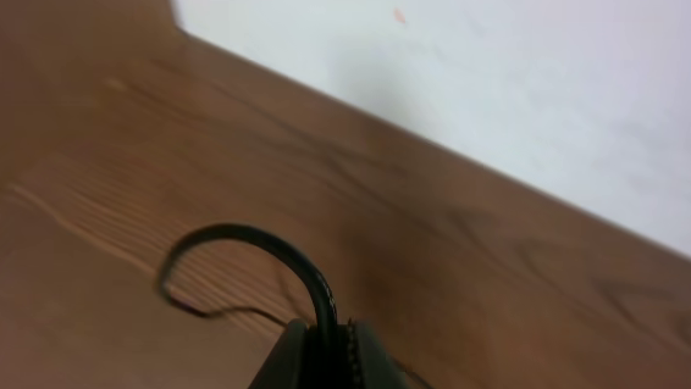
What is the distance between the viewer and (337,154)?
1.814 feet

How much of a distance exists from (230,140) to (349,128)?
0.558ft

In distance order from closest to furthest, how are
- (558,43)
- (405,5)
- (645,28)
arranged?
(645,28)
(558,43)
(405,5)

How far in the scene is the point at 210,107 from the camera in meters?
0.566

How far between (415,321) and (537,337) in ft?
0.469

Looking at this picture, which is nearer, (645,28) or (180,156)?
(645,28)

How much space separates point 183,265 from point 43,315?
149 mm

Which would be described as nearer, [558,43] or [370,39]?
[558,43]

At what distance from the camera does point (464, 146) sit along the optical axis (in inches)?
22.24

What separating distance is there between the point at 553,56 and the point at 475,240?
0.228 meters

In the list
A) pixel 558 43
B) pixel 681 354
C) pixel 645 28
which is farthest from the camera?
pixel 681 354

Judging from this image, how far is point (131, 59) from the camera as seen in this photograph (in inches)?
22.62

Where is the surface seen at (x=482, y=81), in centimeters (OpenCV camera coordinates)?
(16.0, -13.2, 47.1)

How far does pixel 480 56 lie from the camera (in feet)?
1.469

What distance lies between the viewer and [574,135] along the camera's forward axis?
474 millimetres

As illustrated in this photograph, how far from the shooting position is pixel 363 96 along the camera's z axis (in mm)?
576

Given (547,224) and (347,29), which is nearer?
(347,29)

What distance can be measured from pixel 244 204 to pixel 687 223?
0.549 m

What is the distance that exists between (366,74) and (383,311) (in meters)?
0.308

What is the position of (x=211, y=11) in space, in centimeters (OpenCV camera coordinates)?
(-19.4, -26.6, 57.0)

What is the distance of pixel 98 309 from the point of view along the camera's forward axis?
16.20 inches

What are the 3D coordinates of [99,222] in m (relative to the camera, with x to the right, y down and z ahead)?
(-0.295, 0.034, 0.460)

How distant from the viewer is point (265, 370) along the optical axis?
68mm
